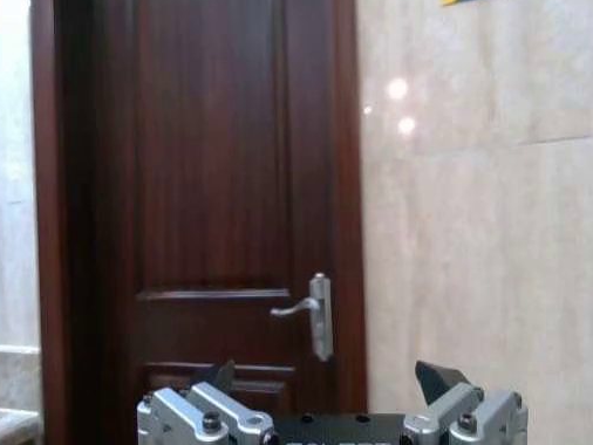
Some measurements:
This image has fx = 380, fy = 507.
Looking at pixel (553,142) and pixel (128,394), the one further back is pixel (128,394).
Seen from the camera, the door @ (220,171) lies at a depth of 96.5 cm.
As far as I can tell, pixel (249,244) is 93.8 cm from the camera.
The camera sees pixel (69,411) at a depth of 96.4 cm.
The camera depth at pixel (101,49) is 107.9 cm.
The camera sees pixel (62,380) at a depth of 95.5 cm.
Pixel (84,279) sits 102.5 cm from the camera.
